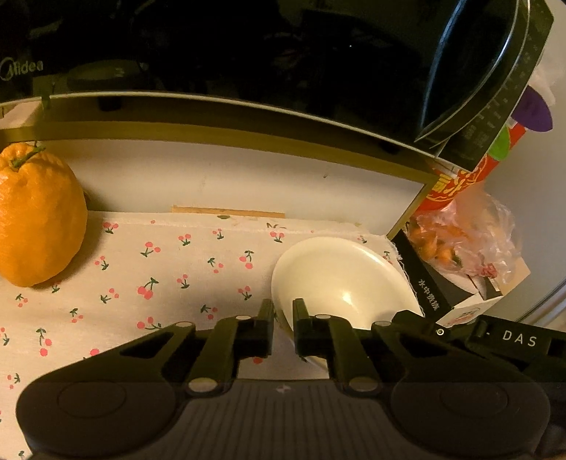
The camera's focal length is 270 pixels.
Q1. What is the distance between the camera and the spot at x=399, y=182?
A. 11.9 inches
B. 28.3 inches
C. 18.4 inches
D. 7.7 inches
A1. A

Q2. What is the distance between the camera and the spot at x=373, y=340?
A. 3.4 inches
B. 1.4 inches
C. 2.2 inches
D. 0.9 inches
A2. A

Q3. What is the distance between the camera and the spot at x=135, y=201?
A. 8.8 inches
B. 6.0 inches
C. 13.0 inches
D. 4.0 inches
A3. A

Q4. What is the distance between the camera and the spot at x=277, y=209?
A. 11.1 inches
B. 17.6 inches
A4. A

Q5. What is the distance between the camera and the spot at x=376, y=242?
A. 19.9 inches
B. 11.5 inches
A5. B

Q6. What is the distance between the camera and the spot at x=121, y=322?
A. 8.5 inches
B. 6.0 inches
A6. B

